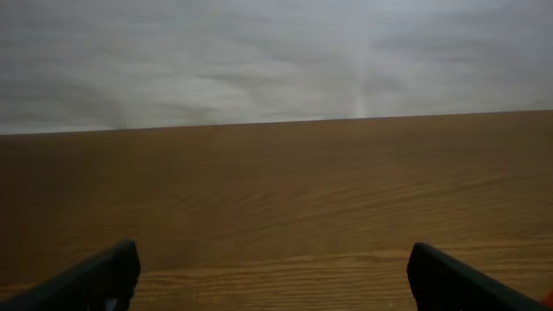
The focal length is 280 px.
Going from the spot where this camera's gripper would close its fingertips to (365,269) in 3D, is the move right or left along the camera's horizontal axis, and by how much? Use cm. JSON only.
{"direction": "right", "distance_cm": 10.0}

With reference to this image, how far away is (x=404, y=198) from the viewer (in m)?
0.398

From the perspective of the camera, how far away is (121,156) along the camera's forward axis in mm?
515

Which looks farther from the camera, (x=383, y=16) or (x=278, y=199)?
(x=383, y=16)

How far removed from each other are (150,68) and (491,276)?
62.7cm

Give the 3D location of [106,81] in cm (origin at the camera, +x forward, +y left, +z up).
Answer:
(57.4, 33.8, 15.4)

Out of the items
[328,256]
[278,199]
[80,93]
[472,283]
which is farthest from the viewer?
[80,93]

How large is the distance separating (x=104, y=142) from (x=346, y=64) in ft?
1.736

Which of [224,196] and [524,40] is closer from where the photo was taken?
[224,196]

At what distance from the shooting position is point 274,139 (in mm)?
569

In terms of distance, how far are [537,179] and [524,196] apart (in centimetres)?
7.0

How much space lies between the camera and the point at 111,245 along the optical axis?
1.080 feet

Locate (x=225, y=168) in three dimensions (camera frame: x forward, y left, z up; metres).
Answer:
(0.473, 0.075, -0.021)

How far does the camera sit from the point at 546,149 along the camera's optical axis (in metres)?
0.517

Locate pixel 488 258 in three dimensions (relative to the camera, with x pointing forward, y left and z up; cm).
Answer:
(30.2, -23.8, -11.2)

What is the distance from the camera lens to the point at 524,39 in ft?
1.975

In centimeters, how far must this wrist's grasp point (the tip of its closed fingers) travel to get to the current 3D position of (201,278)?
22.3

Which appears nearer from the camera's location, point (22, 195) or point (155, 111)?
point (22, 195)

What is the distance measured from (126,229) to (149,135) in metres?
0.289

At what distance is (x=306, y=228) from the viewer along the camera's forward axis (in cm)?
34.8

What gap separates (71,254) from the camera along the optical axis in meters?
0.318

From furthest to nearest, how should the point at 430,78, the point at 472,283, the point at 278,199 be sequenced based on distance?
the point at 430,78 → the point at 278,199 → the point at 472,283

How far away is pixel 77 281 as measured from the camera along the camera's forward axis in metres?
0.071

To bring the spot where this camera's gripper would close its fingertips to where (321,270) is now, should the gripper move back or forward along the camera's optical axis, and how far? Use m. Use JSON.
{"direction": "forward", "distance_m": 0.197}

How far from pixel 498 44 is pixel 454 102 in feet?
0.465

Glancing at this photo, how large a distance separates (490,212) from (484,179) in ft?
0.300

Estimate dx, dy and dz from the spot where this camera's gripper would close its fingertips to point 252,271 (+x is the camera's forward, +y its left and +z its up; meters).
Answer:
(0.199, 0.019, -0.086)
